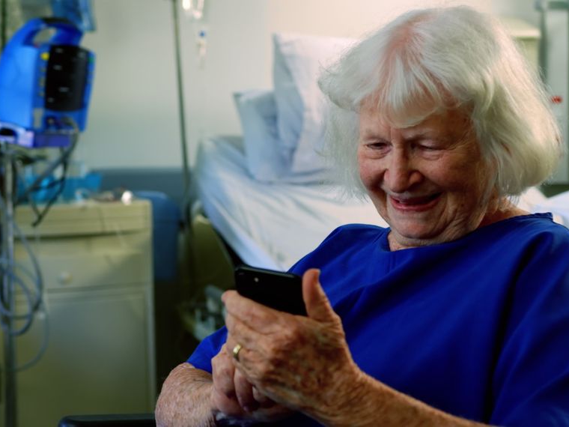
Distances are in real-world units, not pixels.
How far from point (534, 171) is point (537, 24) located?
9.56 ft

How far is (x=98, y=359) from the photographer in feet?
9.06

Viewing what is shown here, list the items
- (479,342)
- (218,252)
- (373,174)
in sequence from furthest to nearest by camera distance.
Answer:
(218,252), (373,174), (479,342)

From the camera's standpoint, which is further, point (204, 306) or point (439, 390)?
point (204, 306)

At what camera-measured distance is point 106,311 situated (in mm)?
2774

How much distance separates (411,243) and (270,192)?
182cm

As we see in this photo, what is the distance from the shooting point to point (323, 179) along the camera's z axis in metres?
1.48

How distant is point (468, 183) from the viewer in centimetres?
107

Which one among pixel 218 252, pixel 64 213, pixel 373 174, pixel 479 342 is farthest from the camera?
pixel 218 252

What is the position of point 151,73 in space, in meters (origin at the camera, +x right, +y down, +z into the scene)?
(-0.53, -0.55, 3.50)

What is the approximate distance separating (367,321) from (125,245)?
183 cm

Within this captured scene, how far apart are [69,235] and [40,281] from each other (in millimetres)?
237

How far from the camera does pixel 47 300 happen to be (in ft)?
8.86

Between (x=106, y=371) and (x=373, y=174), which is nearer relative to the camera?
(x=373, y=174)

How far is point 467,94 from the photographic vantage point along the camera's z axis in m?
1.02

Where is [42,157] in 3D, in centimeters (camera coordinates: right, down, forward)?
(-70, -16, 255)

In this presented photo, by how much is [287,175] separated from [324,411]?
2.29 m

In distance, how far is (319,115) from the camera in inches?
121

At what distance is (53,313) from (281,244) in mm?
761

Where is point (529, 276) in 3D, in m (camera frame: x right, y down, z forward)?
(0.27, 0.07, 0.95)

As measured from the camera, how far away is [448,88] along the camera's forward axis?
1.02m

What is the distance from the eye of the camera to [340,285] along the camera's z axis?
3.94 ft

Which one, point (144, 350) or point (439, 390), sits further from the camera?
point (144, 350)
